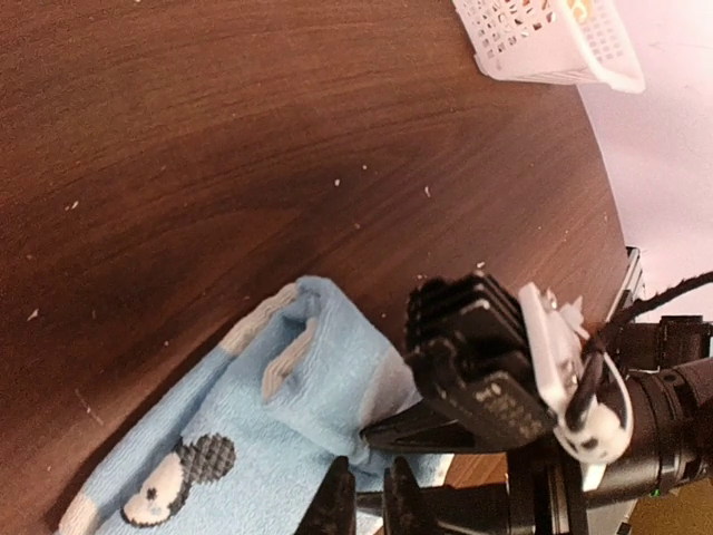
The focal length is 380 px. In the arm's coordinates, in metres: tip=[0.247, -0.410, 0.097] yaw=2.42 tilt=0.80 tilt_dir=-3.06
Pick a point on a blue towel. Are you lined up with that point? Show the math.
Blue towel: pixel (231, 456)
Going straight down, the gripper lands at: (289, 427)
Gap right in the picture ≈ -0.022 m
Gap up in the picture ≈ -0.015 m
Picture right, in the arm's axes = (cos(yaw), sin(yaw)) = (cos(2.42), sin(2.42)) = (-0.751, 0.661)
Picture up, in the arm's axes = (-sin(yaw), cos(yaw)) = (-0.661, -0.751)
Move = gap right × picture right + gap up × picture up = -0.022 × (-0.751, 0.661) + (-0.015) × (-0.661, -0.751) = (0.026, -0.003) m
Target = tip + move = (0.247, -0.410) + (0.026, -0.003) = (0.273, -0.413) m
Distance to move = √(0.026² + (-0.003)²) = 0.026 m
Lined up (within 0.02 m)? 0.026 ≥ 0.02, so no
